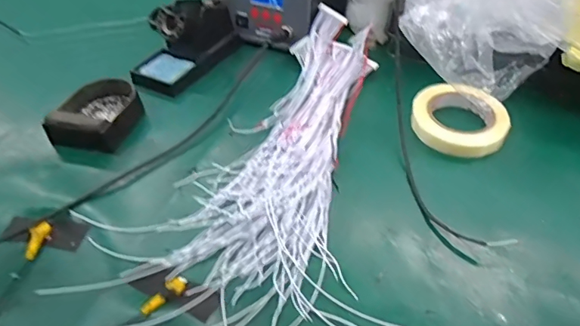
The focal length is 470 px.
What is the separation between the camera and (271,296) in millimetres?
407

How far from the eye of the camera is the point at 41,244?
1.537ft

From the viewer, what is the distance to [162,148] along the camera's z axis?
0.557 m

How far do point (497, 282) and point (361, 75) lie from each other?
0.326m

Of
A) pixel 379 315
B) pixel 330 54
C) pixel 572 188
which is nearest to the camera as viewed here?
pixel 379 315

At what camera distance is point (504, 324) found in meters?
0.383

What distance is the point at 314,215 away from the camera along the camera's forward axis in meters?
0.468

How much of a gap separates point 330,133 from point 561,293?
0.284m

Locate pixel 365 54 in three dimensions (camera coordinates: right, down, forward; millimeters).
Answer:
(104, -148, 647)

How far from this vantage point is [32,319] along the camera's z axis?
41.4cm

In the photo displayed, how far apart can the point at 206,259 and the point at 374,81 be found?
0.337m

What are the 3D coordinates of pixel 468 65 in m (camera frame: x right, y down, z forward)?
(0.207, -0.114, 0.534)

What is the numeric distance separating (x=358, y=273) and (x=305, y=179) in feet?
0.378

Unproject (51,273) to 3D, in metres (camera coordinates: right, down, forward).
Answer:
(-0.208, 0.099, 0.444)

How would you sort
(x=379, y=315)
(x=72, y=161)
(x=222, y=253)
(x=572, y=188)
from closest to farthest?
1. (x=379, y=315)
2. (x=222, y=253)
3. (x=572, y=188)
4. (x=72, y=161)

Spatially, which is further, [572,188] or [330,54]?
[330,54]

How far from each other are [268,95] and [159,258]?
0.271m

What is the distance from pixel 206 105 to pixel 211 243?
0.217 metres

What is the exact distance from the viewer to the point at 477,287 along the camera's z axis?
410 mm

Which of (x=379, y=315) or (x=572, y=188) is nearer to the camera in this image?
(x=379, y=315)

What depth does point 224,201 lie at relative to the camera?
1.528 ft

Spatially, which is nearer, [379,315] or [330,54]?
[379,315]

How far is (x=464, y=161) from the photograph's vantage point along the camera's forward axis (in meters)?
0.540
